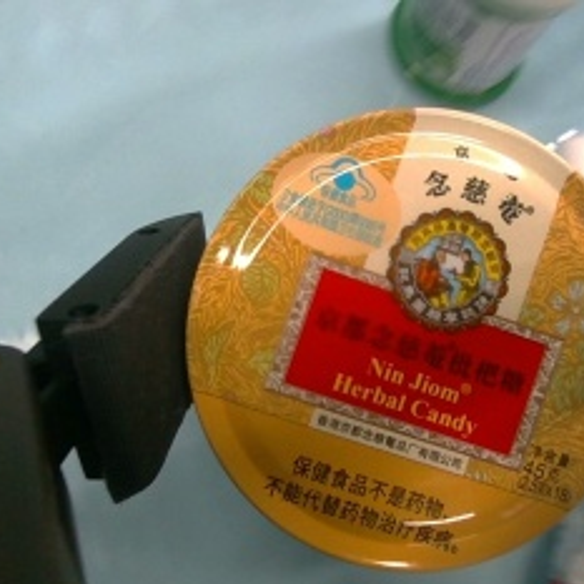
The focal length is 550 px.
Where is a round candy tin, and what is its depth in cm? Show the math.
Position in the image: (417, 327)
Edges: (416, 109), (416, 567)
Span in pixels = 567 - 109 = 458 px
Physical span: about 6.5 cm
Distance from the camera = focal length * physical span / span in pixels = 550 * 6.5 / 458 = 7.8 cm
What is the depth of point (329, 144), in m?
0.076
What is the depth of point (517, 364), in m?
0.077
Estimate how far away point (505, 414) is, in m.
0.077
